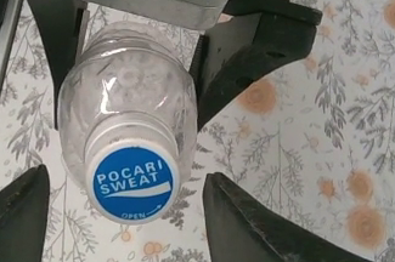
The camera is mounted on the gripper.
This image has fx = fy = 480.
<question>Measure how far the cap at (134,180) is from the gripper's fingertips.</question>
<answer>Around 0.8 centimetres to the cap at (134,180).</answer>
